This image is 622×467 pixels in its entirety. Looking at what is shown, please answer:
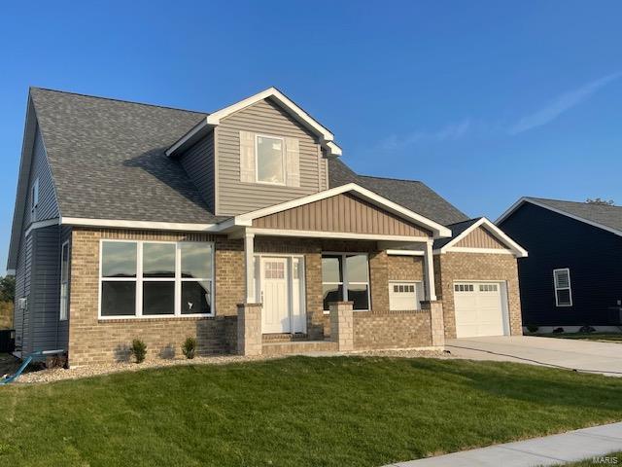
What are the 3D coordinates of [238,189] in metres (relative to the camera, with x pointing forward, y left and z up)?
(15.45, 1.87, 1.14)

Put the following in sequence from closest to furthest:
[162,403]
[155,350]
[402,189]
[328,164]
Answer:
1. [162,403]
2. [155,350]
3. [328,164]
4. [402,189]

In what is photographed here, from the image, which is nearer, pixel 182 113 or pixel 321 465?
pixel 321 465

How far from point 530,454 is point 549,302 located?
24.7 meters

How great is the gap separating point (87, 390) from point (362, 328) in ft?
23.5

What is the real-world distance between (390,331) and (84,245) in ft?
25.1

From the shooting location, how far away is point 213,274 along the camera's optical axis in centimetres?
1468

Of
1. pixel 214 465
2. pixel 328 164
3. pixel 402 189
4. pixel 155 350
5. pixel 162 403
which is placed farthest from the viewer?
pixel 402 189

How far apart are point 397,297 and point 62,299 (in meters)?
11.1

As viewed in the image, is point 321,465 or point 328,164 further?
point 328,164

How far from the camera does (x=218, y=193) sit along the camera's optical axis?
15125 mm

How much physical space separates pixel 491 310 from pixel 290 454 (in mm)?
17586

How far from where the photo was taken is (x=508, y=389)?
10852 mm

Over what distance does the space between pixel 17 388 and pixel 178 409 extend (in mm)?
3443

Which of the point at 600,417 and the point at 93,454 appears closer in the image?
the point at 93,454

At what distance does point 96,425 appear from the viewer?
775cm

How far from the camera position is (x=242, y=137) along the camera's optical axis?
15648 mm

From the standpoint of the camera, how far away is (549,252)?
98.7 ft

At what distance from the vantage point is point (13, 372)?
14.0 meters

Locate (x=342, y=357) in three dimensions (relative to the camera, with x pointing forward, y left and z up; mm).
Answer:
(12797, -677, -2656)

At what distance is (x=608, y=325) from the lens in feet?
88.9

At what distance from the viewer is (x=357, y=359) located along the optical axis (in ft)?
41.7

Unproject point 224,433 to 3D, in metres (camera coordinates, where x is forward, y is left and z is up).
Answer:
(7.55, 1.09, -2.52)
